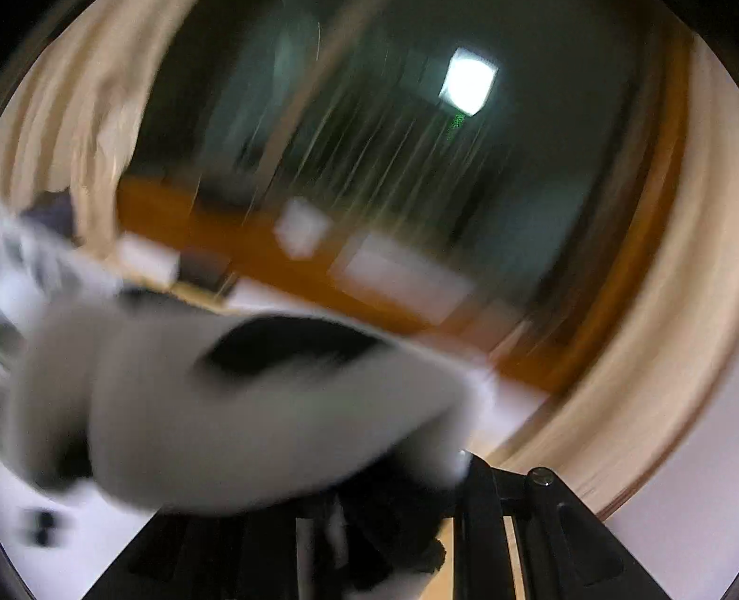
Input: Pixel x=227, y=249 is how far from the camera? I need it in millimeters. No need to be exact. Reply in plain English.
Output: Roughly 431mm.
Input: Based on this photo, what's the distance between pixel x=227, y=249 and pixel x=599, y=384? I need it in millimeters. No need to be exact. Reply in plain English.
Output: 780mm
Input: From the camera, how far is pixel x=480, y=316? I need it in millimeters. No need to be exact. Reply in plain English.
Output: Somewhere near 509mm.
